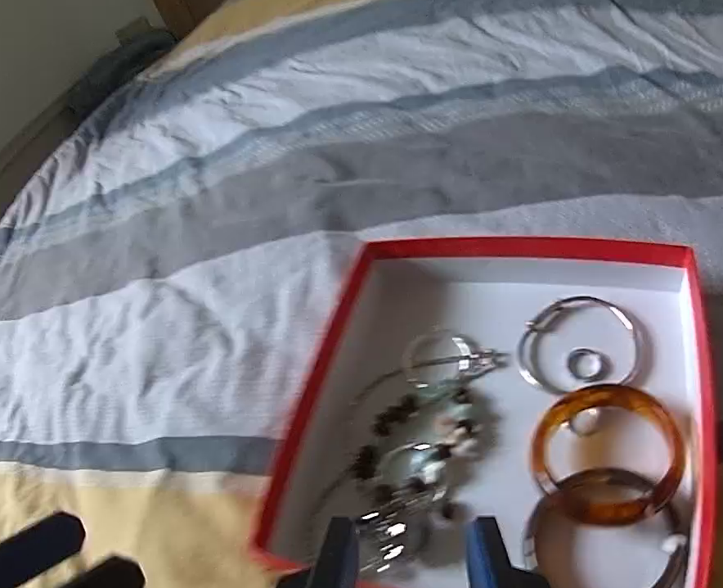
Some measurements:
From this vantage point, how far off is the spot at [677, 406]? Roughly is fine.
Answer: Approximately 0.22 meters.
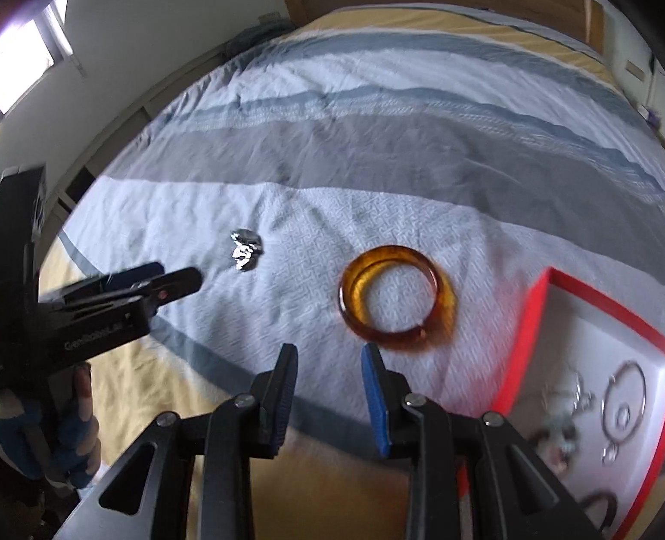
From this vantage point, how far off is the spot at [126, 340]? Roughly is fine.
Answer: Approximately 0.10 meters.
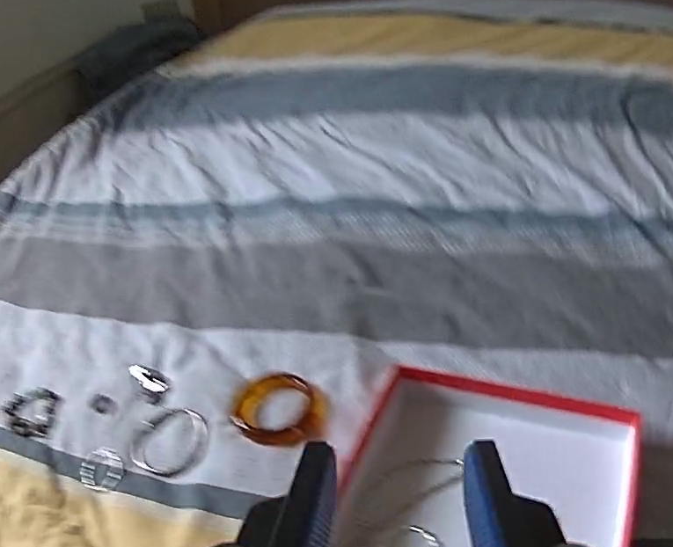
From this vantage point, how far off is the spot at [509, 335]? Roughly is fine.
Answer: Approximately 0.50 meters.
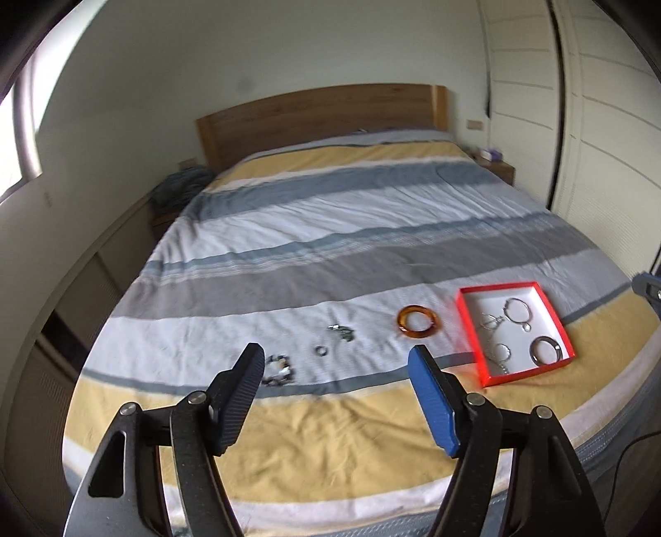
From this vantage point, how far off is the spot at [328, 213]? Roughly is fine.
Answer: Approximately 0.85 meters.
